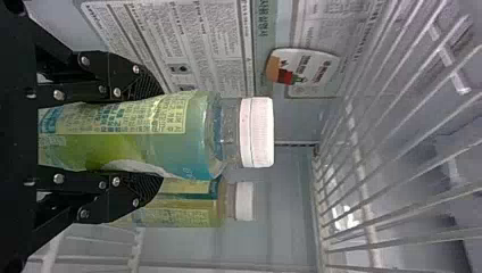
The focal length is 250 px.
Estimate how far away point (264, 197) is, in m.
0.41
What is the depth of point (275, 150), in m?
0.43
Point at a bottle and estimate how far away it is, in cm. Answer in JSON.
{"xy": [176, 134], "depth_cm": 13.1}
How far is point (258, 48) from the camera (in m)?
0.23
